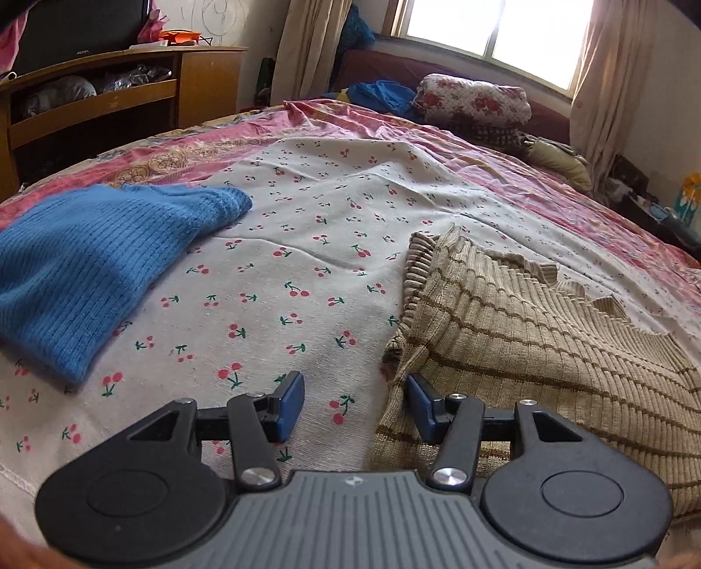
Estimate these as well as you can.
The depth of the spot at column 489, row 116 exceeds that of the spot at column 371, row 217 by 99cm.
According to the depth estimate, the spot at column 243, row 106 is 188cm from the camera.
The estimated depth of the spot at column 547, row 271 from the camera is 31cm.
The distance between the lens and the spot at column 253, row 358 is 18cm.
